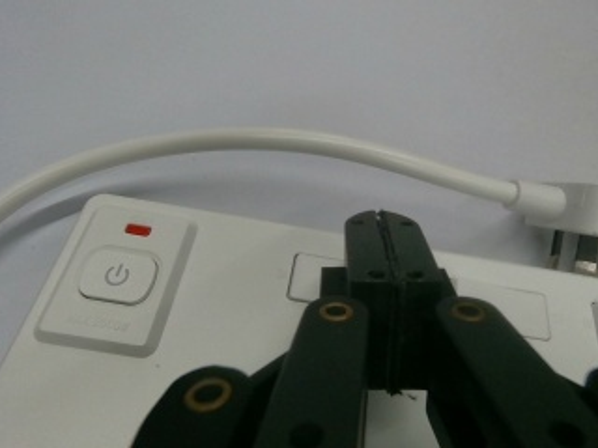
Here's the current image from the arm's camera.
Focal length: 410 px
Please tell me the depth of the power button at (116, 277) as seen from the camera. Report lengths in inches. Around 4.2 inches.
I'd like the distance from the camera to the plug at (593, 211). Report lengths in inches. It's 4.6 inches away.
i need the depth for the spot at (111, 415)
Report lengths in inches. Its depth is about 3.7 inches.
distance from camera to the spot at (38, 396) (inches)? Roughly 3.8 inches from the viewpoint.
